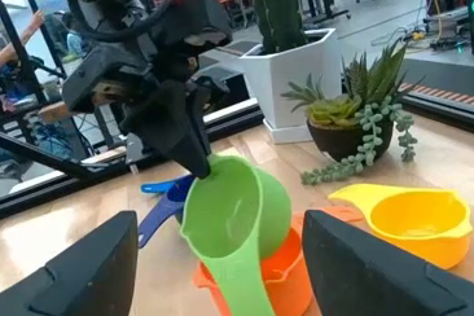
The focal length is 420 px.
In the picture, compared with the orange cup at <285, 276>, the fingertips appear higher.
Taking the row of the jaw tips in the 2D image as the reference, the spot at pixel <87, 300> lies below it.
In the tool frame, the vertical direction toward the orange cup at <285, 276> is down.
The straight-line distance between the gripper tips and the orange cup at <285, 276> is 208 mm.
